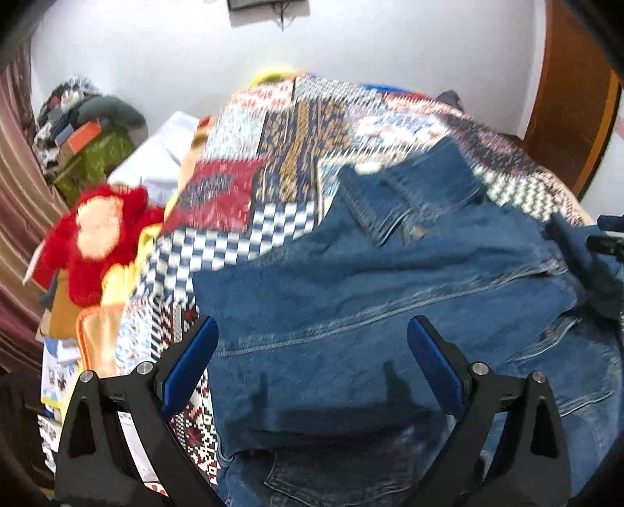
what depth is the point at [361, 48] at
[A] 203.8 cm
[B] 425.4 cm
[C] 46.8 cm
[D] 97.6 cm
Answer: D
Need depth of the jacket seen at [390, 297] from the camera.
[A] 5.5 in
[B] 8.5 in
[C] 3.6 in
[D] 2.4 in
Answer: B
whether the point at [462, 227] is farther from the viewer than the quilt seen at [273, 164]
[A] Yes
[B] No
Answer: B
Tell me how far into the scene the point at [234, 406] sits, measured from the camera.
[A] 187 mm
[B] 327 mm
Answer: A
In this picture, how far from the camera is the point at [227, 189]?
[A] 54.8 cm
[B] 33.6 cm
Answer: B
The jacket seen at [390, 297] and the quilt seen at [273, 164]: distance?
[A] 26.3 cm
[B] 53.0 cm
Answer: A
